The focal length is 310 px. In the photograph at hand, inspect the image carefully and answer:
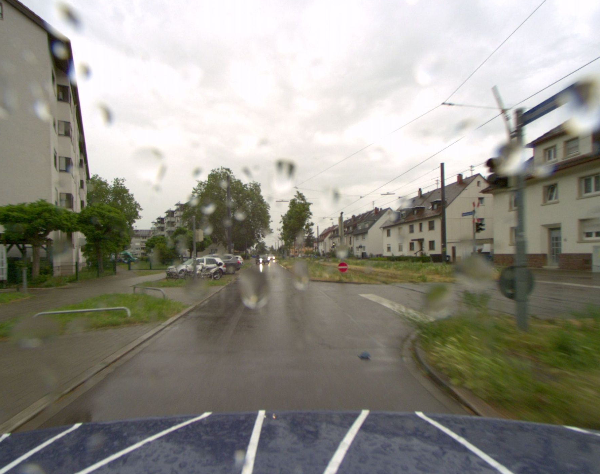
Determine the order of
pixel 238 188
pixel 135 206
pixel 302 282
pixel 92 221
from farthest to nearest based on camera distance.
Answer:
pixel 135 206
pixel 238 188
pixel 92 221
pixel 302 282

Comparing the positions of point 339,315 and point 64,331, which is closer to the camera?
point 64,331

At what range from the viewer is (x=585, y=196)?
22.3 m

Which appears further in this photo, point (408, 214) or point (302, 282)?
point (408, 214)

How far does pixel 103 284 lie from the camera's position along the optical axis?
15275 mm

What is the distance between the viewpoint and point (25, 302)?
954cm

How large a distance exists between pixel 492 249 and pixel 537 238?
8058 mm

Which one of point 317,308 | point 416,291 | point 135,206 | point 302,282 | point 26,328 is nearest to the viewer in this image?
point 26,328

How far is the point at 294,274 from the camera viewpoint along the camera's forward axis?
22870 mm

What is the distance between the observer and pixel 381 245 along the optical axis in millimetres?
71286

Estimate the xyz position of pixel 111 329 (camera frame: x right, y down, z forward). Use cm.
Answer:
(-414, 201, 607)

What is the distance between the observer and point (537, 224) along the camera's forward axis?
25365 mm

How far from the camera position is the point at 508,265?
2765 cm

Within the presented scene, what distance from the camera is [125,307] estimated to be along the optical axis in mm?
8108

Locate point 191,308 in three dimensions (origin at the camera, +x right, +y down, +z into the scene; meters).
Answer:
(-3.45, 2.27, 9.14)

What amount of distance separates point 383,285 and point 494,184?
10.3m

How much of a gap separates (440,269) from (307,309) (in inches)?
606

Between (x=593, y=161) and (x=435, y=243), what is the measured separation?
25638 millimetres

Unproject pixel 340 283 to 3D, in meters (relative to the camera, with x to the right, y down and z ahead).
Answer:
(1.89, 2.37, 15.68)

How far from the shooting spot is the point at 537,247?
25269mm

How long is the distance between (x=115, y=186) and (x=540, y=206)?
240 feet

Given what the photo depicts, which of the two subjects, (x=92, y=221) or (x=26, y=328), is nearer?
(x=26, y=328)

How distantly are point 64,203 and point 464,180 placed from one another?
47.6 metres
